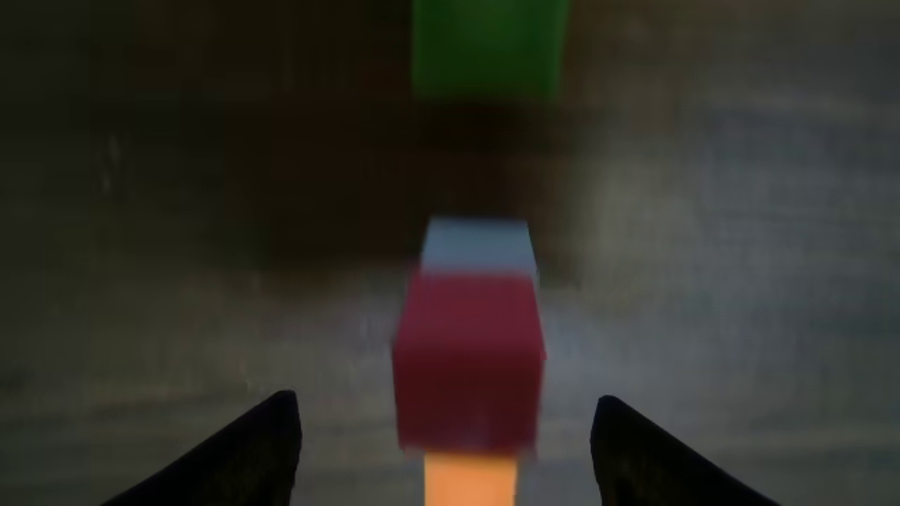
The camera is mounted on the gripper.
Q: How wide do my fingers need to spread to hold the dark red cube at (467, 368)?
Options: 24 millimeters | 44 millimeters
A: 24 millimeters
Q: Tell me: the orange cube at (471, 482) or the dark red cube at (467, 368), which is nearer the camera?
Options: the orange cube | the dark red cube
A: the dark red cube
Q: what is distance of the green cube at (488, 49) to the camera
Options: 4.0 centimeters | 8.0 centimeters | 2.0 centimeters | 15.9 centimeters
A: 8.0 centimeters
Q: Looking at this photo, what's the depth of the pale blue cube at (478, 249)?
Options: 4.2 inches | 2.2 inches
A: 4.2 inches
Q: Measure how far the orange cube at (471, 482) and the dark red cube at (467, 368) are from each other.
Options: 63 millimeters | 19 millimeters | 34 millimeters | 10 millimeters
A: 63 millimeters
